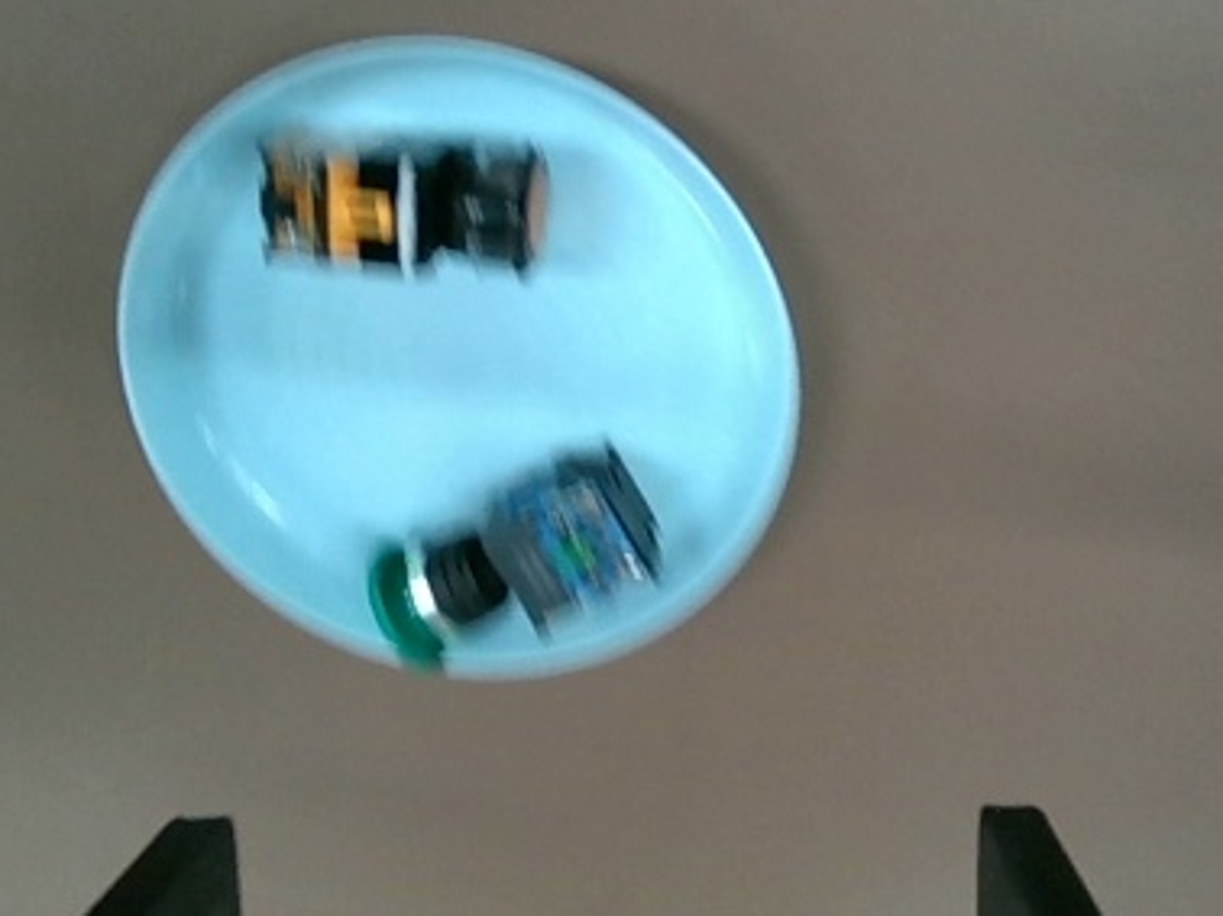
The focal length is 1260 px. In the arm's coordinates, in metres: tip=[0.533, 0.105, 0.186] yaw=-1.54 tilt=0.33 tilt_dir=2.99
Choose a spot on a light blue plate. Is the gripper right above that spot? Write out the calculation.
Light blue plate: pixel (321, 412)
Spot straight below the gripper: (698, 301)
Gap right in the picture ~ -0.110 m
Gap up in the picture ~ -0.034 m
Picture right, in the arm's axes = (cos(yaw), sin(yaw)) = (cos(-1.54), sin(-1.54)) = (0.031, -1.000)
Picture up, in the arm's axes = (-sin(yaw), cos(yaw)) = (1.000, 0.031)
Move = gap right * picture right + gap up * picture up = -0.110 * (0.031, -1.000) + (-0.034) * (1.000, 0.031) = (-0.037, 0.109) m
Target = tip + move = (0.533, 0.105) + (-0.037, 0.109) = (0.496, 0.214) m
Distance to move = sqrt((-0.037)**2 + 0.109**2) = 0.115 m
Lined up (within 0.02 m)? 0.115 >= 0.02, so no
